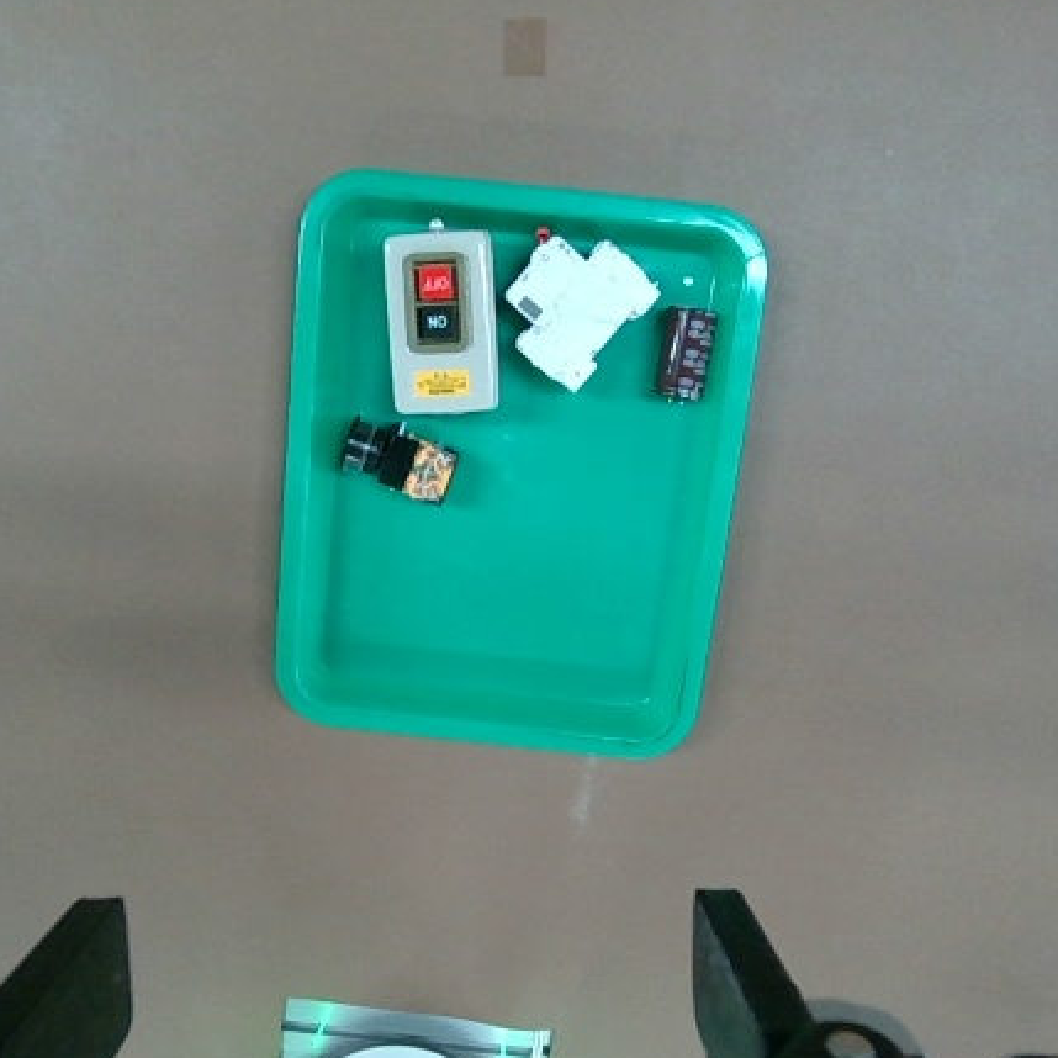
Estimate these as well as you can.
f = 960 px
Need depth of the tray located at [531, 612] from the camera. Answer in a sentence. I'd say 607 millimetres.
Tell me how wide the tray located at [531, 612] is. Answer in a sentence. My estimate is 261 millimetres.
